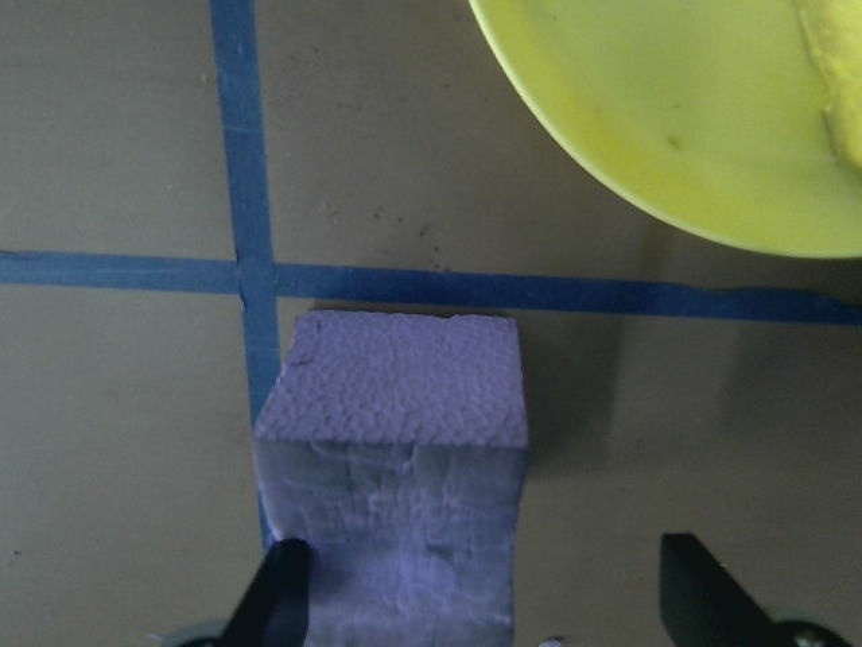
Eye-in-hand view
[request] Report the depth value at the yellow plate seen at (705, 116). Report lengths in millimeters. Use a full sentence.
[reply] Along the camera's viewing axis, the yellow plate seen at (705, 116) is 145 mm out.
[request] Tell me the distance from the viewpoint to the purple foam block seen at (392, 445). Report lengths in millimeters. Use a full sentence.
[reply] Along the camera's viewing axis, the purple foam block seen at (392, 445) is 122 mm out.
